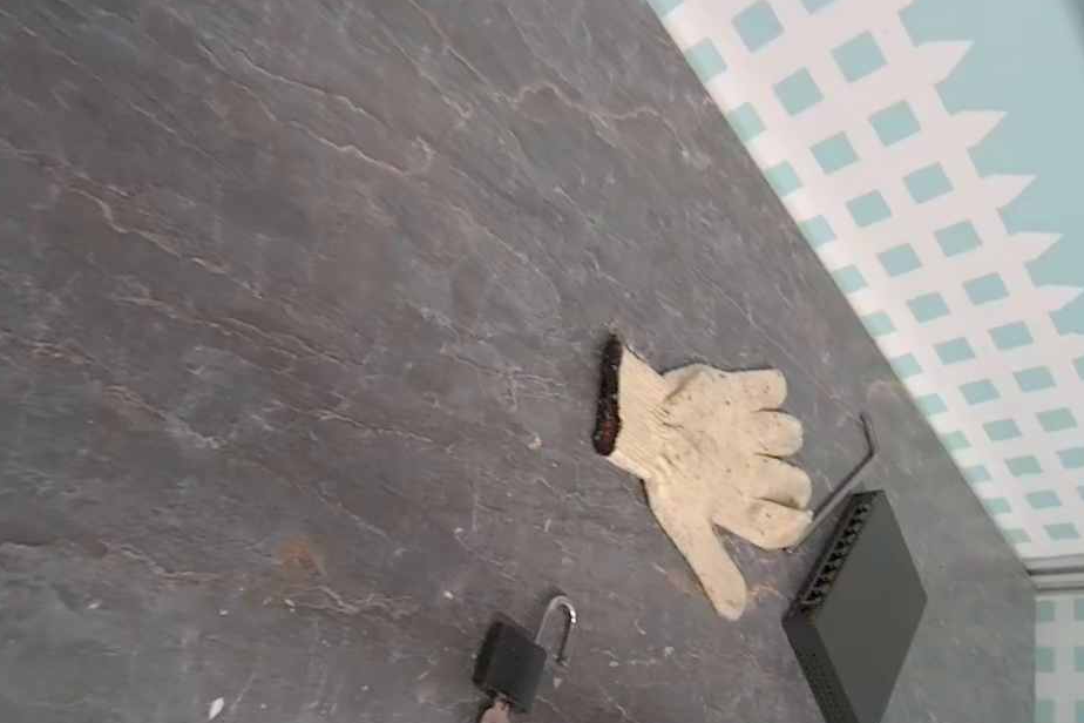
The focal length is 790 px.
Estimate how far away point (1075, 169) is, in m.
0.597
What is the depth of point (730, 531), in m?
0.515
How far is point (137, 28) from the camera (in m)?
0.305
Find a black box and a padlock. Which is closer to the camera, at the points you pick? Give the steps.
Black box: pixel (858, 608), depth ≈ 56.1 cm
Padlock: pixel (514, 657), depth ≈ 36.2 cm
Comparison: 36.2 < 56.1
Closer: padlock
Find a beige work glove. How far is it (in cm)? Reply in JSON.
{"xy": [693, 427], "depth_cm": 49.7}
